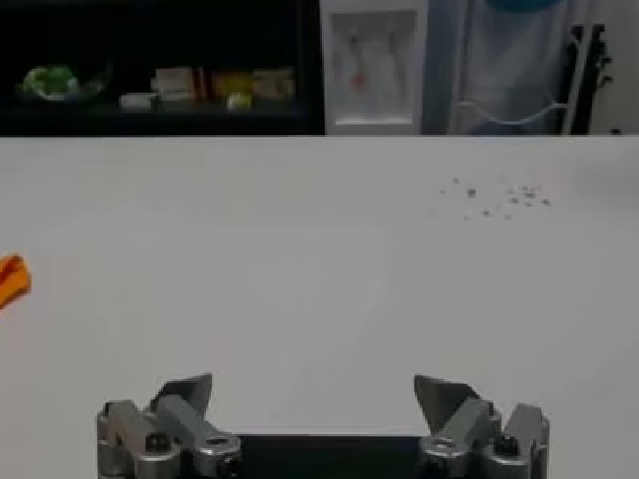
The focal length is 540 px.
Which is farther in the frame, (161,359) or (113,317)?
(113,317)

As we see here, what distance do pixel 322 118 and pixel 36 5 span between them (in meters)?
1.043

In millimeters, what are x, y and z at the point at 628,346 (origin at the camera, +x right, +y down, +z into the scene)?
(204, 71, 360)

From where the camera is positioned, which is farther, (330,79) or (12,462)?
(330,79)

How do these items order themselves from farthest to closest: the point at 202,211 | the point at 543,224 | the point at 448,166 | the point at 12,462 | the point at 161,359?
the point at 448,166, the point at 202,211, the point at 543,224, the point at 161,359, the point at 12,462

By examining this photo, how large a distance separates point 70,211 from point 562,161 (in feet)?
1.780

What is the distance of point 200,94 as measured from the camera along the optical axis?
6.445 feet

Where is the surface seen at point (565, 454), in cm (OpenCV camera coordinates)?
(13.4, 11.8, 29.3)

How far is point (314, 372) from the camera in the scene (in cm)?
35.2

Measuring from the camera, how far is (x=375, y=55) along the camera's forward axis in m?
1.565

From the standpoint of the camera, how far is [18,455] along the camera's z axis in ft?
0.992

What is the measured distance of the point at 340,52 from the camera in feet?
5.149

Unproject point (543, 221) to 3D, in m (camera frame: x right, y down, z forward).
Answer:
(0.204, -0.017, 0.501)

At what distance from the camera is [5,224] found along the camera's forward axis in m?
0.551

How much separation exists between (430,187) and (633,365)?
0.274 meters

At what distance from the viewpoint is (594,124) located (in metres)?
1.903

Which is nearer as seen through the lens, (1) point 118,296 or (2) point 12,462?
(2) point 12,462

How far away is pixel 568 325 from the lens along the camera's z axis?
1.250 ft

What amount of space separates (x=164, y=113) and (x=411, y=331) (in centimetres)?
168.0

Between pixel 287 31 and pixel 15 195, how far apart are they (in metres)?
1.470

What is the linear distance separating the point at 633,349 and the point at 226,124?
5.468 feet

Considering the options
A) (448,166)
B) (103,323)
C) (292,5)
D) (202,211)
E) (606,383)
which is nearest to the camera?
(606,383)

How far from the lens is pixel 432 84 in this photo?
1893mm
